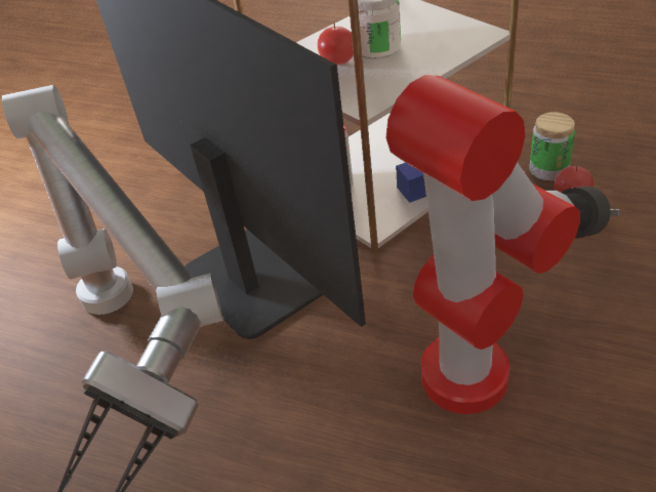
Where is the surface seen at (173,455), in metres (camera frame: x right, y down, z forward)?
(-0.208, 0.284, 0.970)

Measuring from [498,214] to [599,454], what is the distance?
0.361 m

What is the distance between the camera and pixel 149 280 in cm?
93.7

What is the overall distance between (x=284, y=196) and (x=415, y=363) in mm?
328

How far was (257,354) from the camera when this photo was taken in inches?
42.60

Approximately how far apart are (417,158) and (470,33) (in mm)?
615

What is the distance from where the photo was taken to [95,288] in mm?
1160

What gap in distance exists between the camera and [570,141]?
1248mm

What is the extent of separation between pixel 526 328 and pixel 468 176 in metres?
0.474

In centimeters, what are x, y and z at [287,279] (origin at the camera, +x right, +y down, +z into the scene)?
(-6.7, 5.5, 117.9)

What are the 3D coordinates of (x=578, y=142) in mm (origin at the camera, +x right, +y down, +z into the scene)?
(499, -205, 1383)

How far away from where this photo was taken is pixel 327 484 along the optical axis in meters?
0.911

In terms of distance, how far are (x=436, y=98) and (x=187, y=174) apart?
24.22 inches

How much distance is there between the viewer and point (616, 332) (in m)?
1.033

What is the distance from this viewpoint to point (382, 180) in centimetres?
134.3

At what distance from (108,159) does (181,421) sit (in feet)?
2.708

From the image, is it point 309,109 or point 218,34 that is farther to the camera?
point 218,34

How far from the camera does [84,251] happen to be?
1110 mm

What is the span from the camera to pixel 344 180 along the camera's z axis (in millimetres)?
753
